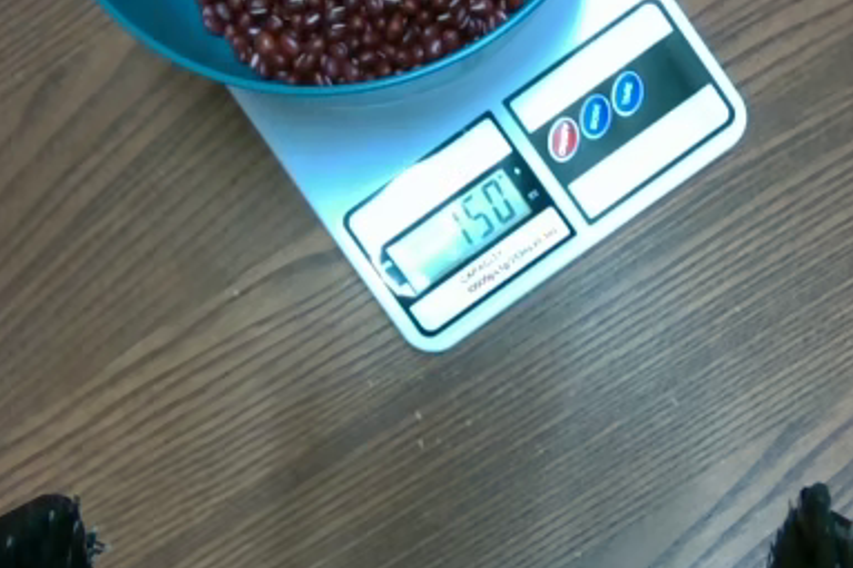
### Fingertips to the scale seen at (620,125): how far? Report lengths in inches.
8.1 in.

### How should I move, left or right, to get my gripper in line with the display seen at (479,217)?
Right.

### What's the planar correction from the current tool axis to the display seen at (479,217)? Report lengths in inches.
Right 0.6 in; down 0.9 in.

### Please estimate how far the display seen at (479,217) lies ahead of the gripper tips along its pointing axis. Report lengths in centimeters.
18.0 cm.

